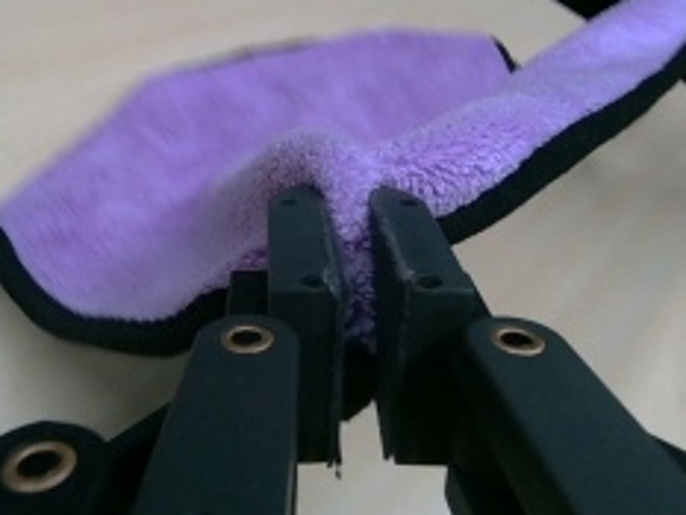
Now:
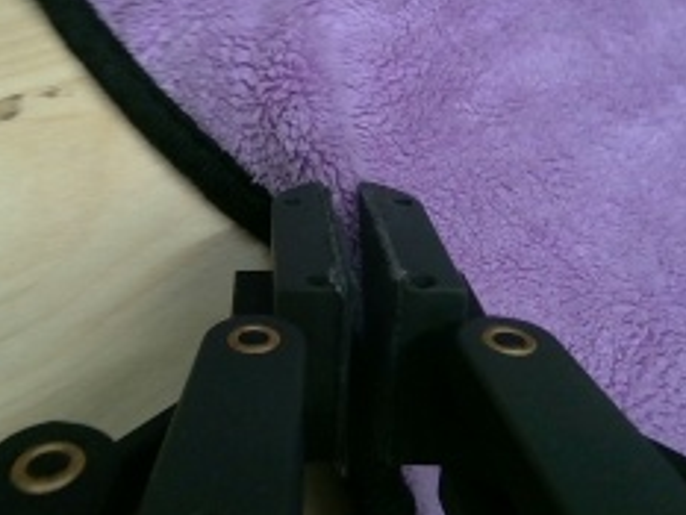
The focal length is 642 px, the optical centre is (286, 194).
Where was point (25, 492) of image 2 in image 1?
on the gripper
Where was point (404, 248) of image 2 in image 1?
on the gripper
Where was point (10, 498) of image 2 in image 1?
on the gripper
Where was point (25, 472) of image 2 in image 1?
on the gripper
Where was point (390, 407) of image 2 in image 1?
on the gripper
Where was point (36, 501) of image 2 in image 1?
on the gripper
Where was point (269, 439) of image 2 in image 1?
on the gripper
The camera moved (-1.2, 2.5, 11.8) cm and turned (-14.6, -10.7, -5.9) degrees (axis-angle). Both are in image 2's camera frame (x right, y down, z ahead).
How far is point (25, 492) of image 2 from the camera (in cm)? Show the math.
In image 1: it moves with the camera, so can't triangulate
Depth by eye: about 5.3 cm
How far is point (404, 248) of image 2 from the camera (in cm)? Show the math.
In image 1: it moves with the camera, so can't triangulate
Depth by eye: about 8.4 cm
